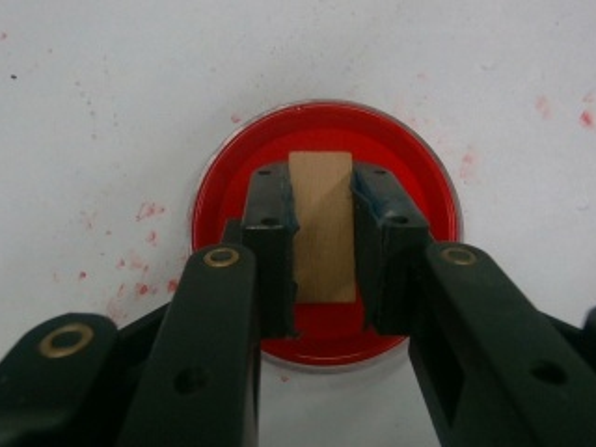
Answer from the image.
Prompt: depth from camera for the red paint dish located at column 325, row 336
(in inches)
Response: 4 in

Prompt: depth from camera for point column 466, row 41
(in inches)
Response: 5 in

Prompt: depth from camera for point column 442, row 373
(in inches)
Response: 3 in

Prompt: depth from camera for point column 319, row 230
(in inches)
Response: 4 in

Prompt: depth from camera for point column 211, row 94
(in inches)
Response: 5 in

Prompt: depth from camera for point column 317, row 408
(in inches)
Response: 5 in

